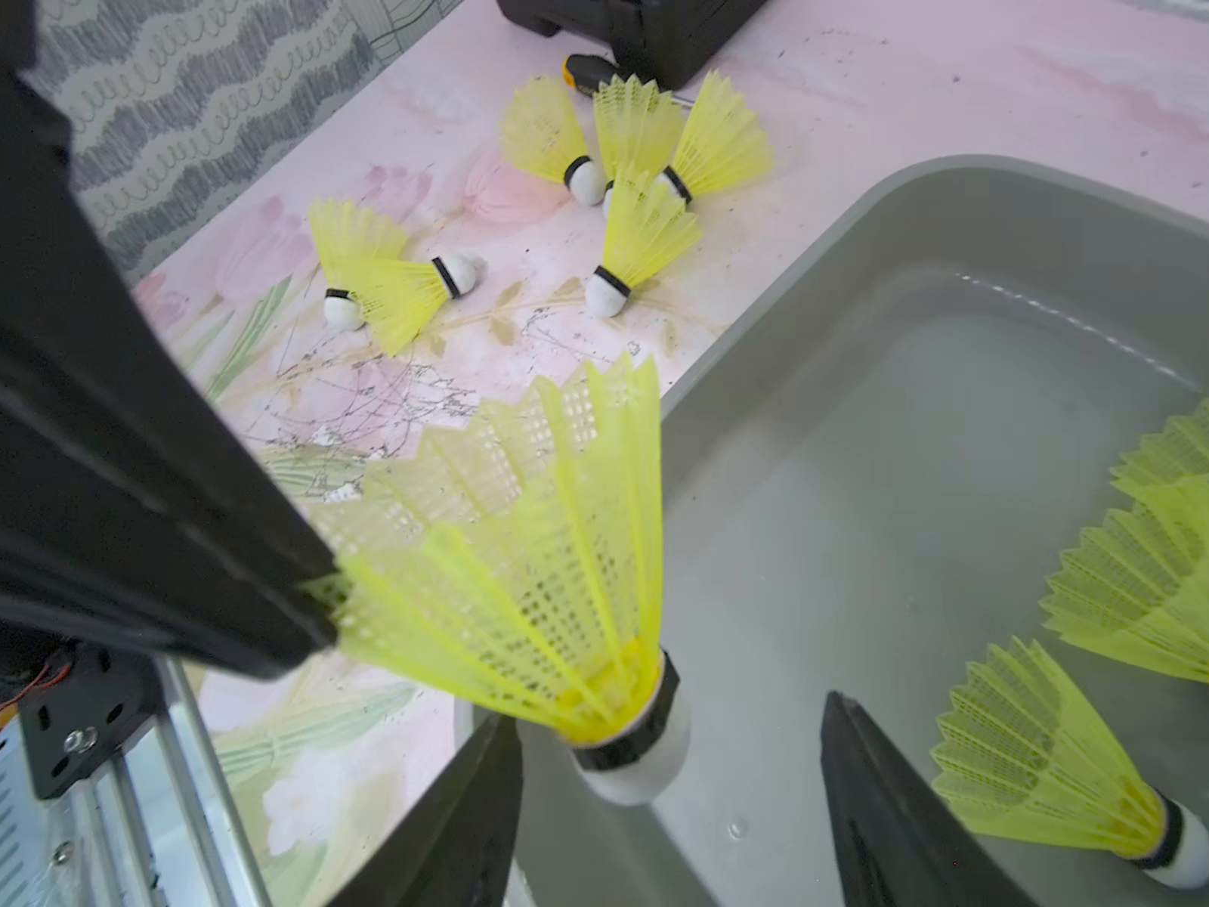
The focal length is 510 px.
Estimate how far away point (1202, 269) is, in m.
0.210
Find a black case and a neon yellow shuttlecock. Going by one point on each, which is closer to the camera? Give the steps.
Black case: at (662, 35), depth ≈ 36.2 cm
Neon yellow shuttlecock: at (1049, 785), depth ≈ 16.0 cm
Comparison: 16.0 < 36.2
Closer to the camera: neon yellow shuttlecock
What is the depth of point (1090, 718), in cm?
17.1
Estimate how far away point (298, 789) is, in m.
0.262
